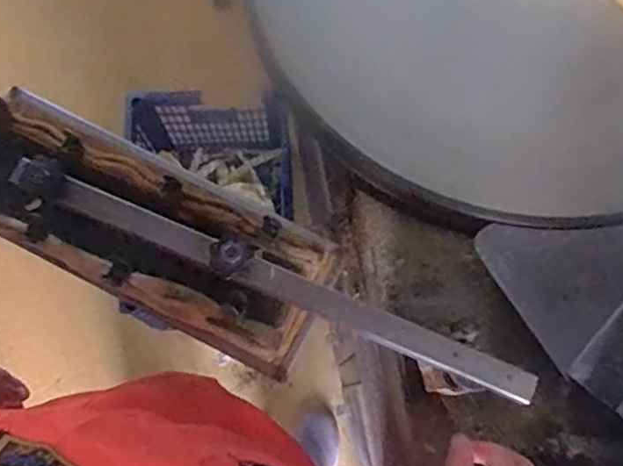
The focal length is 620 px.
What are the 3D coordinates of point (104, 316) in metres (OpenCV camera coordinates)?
(-0.442, 0.178, 1.319)

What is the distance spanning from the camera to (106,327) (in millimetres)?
1315

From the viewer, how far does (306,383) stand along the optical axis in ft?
4.18

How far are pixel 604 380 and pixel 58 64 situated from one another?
140.7cm

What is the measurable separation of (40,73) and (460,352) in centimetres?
136.4

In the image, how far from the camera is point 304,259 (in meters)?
0.58

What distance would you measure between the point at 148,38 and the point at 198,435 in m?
1.28

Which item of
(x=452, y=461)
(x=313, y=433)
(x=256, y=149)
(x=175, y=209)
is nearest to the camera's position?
(x=452, y=461)

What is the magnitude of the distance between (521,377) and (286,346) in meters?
0.23

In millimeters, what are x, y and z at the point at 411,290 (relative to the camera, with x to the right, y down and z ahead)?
(114, 65, 710)

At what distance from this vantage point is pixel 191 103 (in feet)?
3.90

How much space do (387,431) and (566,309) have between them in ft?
0.87

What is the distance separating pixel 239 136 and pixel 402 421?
2.554ft

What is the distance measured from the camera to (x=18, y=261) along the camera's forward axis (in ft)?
4.36

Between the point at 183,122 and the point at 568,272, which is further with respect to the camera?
the point at 183,122

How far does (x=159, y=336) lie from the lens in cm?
131.2

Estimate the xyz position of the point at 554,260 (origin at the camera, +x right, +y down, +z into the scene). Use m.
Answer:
(0.252, 0.028, 0.650)

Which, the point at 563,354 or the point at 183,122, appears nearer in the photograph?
the point at 563,354

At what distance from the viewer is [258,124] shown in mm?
1287

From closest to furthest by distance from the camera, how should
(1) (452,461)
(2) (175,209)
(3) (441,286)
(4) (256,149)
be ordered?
(1) (452,461)
(2) (175,209)
(3) (441,286)
(4) (256,149)

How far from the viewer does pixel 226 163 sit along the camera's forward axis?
1.36 m

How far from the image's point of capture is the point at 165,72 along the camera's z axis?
1526mm

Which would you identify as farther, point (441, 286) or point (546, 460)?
point (441, 286)
